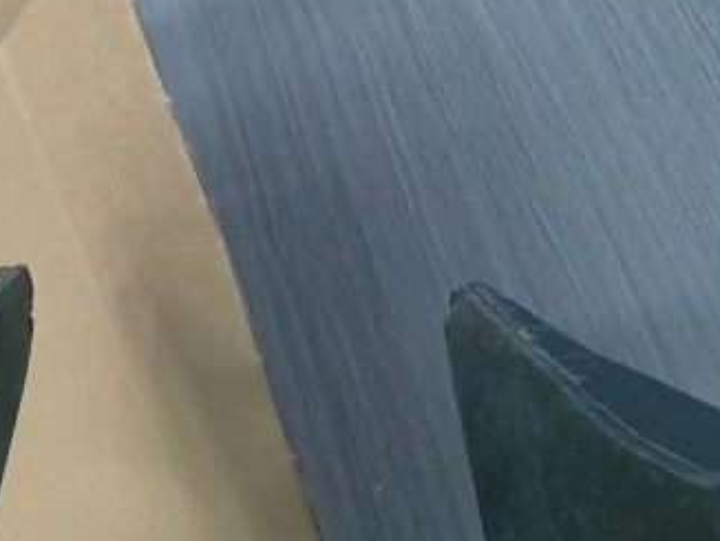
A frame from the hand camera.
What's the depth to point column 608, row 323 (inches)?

roughly 15.2 in

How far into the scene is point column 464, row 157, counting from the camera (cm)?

roughly 40.3 cm

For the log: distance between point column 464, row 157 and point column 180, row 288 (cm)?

roughly 27.0 cm

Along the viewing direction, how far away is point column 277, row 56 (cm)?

roughly 41.8 cm

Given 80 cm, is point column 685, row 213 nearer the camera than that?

yep

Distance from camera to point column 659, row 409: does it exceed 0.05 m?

yep

